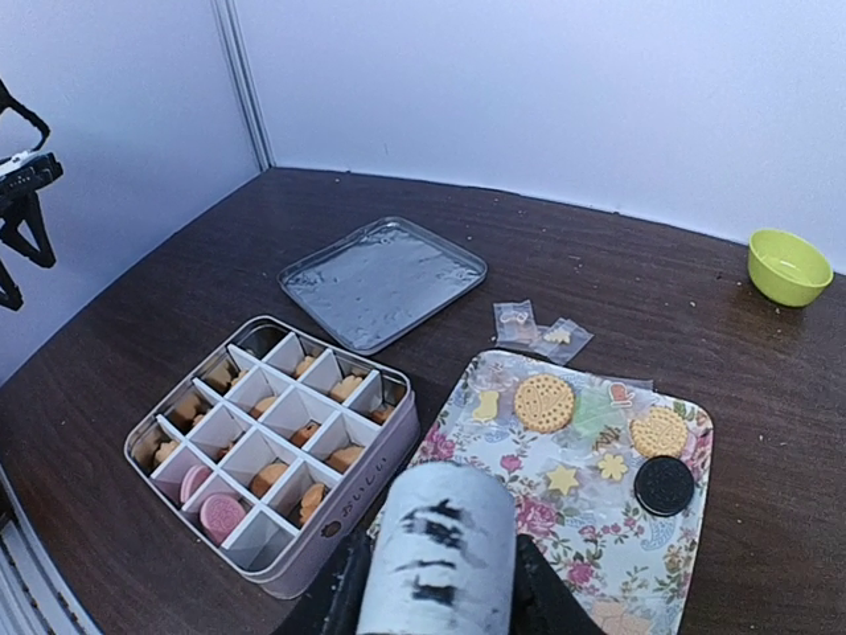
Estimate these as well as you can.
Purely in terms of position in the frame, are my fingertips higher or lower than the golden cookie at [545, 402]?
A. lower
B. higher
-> A
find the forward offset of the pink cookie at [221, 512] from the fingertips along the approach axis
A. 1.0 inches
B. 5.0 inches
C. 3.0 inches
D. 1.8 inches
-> B
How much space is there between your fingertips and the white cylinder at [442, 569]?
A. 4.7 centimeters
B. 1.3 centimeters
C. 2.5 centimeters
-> C
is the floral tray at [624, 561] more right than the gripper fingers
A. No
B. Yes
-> B
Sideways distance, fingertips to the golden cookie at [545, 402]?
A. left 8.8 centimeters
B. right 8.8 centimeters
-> B
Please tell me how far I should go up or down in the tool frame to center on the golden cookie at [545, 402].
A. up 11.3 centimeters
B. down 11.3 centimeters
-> B
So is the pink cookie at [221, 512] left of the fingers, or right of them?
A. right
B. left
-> B
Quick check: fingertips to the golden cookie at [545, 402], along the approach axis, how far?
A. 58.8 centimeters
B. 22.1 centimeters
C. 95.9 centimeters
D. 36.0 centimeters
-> B
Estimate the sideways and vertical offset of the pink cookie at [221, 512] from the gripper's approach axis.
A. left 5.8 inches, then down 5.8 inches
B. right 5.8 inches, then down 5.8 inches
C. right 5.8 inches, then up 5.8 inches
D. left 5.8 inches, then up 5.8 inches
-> A
